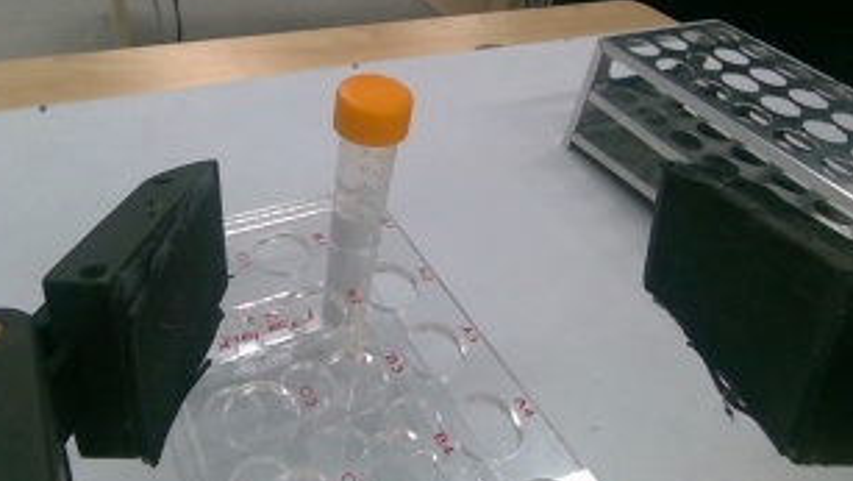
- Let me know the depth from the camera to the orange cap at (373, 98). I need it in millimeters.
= 158
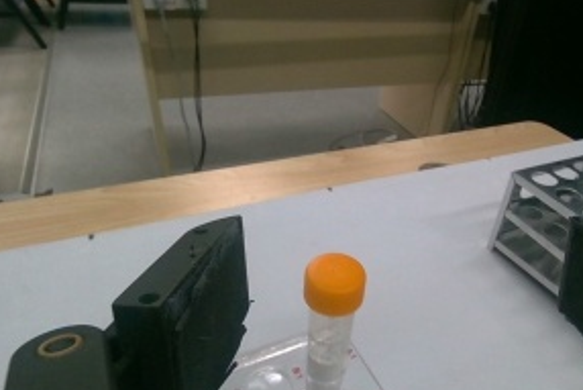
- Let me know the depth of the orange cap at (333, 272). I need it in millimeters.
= 148
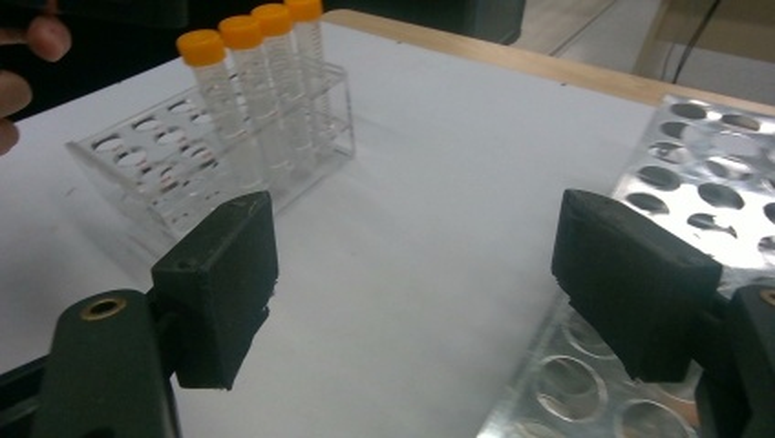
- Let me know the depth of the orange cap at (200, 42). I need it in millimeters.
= 191
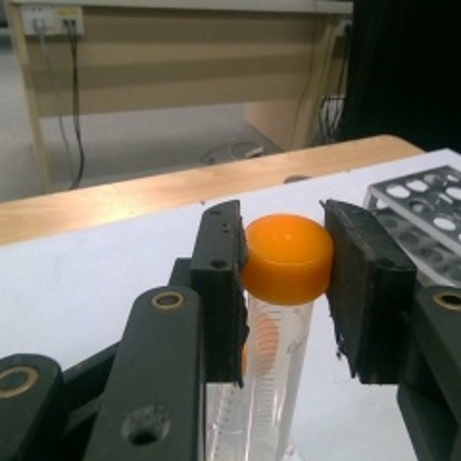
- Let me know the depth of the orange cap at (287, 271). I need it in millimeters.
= 97
